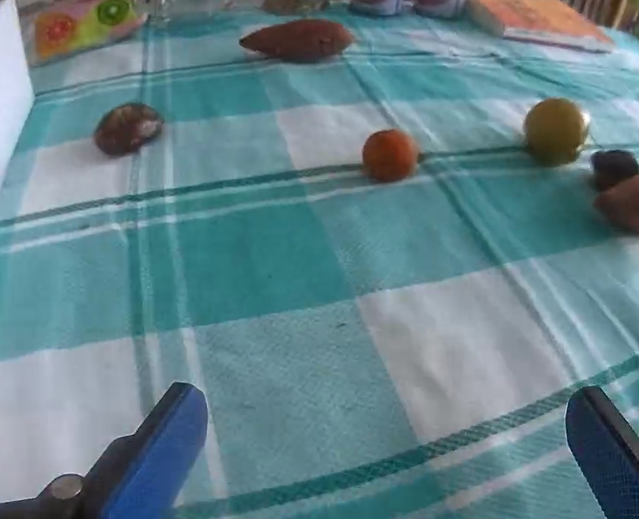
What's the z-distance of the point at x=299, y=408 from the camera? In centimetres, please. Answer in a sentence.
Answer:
The point at x=299, y=408 sits 17.6 cm from the camera.
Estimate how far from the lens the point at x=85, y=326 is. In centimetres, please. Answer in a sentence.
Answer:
Relative to the camera, the point at x=85, y=326 sits at a depth of 19.5 cm.
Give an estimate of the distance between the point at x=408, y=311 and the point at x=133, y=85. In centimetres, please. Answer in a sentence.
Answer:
The point at x=133, y=85 lies at a distance from the point at x=408, y=311 of about 29.7 cm.
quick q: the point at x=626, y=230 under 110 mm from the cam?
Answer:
nope
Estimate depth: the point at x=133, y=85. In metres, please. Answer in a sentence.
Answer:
The camera is separated from the point at x=133, y=85 by 0.352 m.
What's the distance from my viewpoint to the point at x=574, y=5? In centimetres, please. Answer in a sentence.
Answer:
In camera coordinates, the point at x=574, y=5 has a depth of 181.7 cm.
